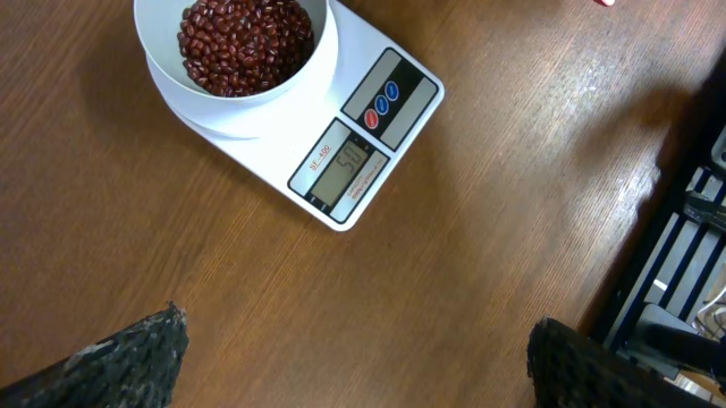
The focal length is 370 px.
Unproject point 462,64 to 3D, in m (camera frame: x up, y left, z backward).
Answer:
(0.126, -0.088, -0.329)

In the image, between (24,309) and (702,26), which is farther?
(702,26)

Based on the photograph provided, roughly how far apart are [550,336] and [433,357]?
24.4cm

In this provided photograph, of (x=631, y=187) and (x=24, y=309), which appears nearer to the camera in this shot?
(x=24, y=309)

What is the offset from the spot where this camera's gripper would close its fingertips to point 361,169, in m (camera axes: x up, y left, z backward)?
(0.062, 0.001, -0.205)

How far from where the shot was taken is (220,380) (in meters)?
0.300

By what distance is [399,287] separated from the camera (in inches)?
12.38

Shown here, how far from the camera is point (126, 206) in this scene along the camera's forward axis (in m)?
0.303

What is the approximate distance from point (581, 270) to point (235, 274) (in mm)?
302

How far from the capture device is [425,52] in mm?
327

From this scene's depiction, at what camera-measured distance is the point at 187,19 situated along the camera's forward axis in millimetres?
265

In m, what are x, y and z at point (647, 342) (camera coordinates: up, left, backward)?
(-0.114, -0.233, -0.299)

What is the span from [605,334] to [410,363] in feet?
0.544

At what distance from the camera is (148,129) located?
0.308m

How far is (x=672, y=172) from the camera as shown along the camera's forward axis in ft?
1.107

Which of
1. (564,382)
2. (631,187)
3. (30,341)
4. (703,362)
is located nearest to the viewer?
(564,382)

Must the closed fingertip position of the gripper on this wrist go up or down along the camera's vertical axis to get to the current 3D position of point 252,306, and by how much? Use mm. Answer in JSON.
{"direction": "down", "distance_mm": 51}

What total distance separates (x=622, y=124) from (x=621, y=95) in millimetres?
27

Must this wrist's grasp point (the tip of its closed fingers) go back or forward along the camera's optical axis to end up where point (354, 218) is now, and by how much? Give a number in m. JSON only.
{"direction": "forward", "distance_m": 0.204}

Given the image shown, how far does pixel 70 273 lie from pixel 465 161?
34.3 centimetres

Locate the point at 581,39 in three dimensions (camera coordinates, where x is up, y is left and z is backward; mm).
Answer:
(154, -202, -338)

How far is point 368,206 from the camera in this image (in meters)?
0.316

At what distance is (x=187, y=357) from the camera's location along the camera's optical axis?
0.300 metres

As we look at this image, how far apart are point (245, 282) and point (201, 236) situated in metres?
0.053

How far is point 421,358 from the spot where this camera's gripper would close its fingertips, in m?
0.243

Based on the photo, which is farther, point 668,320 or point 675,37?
point 675,37

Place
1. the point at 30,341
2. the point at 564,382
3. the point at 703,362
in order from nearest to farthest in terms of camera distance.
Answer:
the point at 564,382 < the point at 703,362 < the point at 30,341
